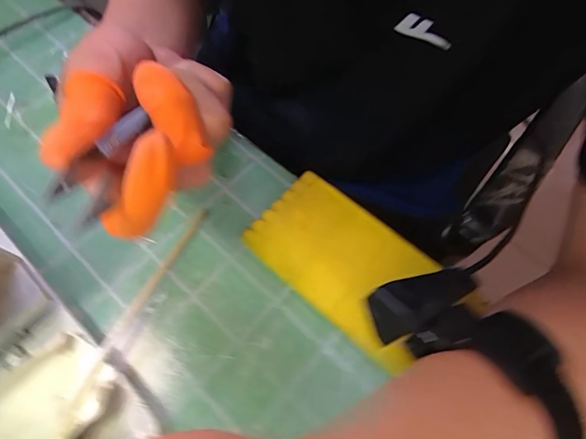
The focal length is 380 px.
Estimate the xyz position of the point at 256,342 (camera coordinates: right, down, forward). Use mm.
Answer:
(-25, 86, 261)

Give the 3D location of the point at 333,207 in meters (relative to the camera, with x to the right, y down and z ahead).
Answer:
(0.032, -0.009, 0.293)

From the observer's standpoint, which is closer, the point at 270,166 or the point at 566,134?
the point at 270,166

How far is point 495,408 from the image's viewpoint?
15.5 cm

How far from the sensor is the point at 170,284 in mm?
279

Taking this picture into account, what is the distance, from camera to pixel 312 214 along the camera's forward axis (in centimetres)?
28.9

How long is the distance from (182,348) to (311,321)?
0.092m

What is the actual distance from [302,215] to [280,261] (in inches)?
1.58

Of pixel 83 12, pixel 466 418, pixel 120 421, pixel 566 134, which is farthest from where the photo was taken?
pixel 83 12

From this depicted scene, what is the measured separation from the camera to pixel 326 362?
0.844 feet

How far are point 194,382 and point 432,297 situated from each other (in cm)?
16.1

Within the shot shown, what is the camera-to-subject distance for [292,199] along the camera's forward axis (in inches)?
11.60

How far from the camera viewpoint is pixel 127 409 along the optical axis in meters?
0.222

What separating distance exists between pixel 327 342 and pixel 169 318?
11.4 centimetres

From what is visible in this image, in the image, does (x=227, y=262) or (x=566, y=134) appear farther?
(x=566, y=134)

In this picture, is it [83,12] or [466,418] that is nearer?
[466,418]

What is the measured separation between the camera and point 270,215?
0.949 feet

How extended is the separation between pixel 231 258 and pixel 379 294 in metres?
0.122

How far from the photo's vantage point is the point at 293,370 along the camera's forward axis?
0.256m

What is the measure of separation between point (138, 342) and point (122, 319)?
26mm

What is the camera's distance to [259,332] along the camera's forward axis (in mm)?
264

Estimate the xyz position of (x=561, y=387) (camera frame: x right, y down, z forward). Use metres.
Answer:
(0.116, 0.073, 0.162)

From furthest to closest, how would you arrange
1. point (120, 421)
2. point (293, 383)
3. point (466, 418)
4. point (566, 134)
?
point (566, 134), point (293, 383), point (120, 421), point (466, 418)
